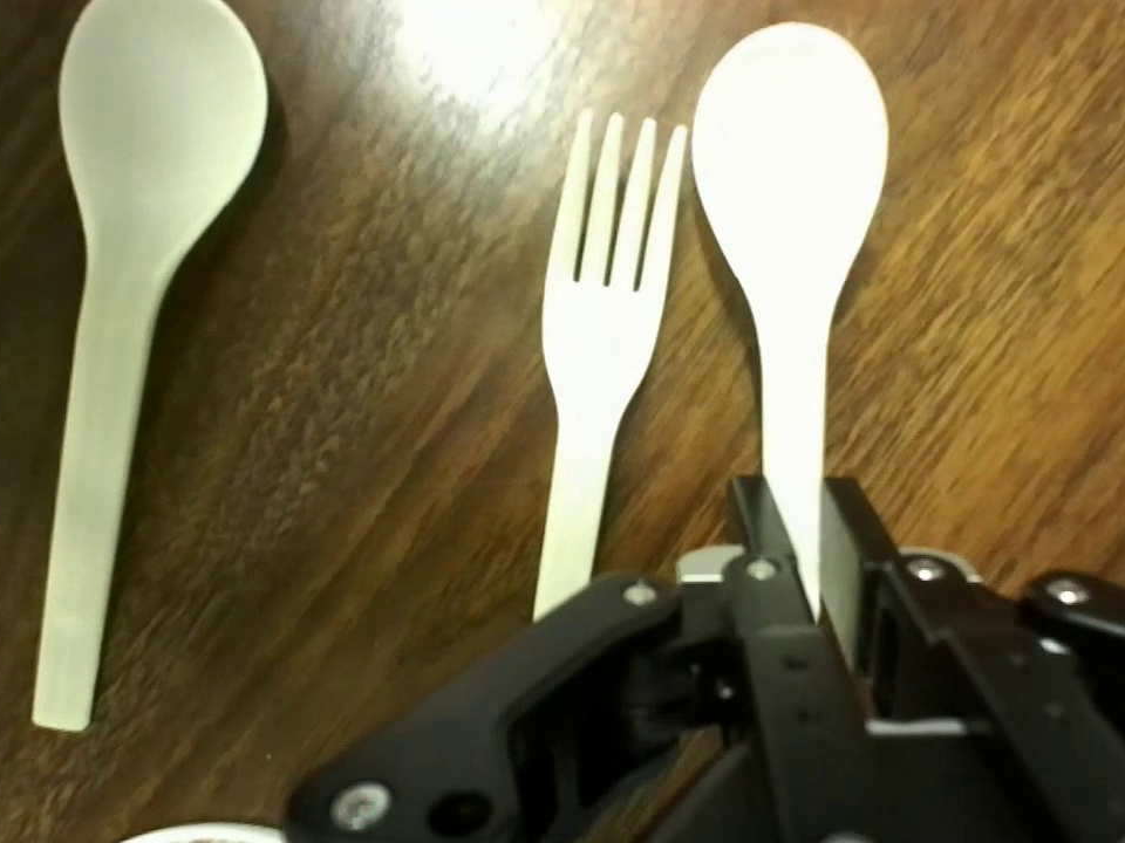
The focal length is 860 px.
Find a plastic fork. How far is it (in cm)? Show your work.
Location: (604, 340)
Endpoints: (544, 360), (644, 376)
Size in pixels = √((644 − 544)² + (376 − 360)²) = 101 px
Actual size ≈ 2.1 cm
Depth = focal length × actual size / size in pixels = 860 × 2.1 / 101 = 17.9 cm
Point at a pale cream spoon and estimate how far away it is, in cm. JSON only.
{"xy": [791, 151], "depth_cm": 17.0}
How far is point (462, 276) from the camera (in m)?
0.178
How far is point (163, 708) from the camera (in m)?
0.177
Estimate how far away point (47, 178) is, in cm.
16.8
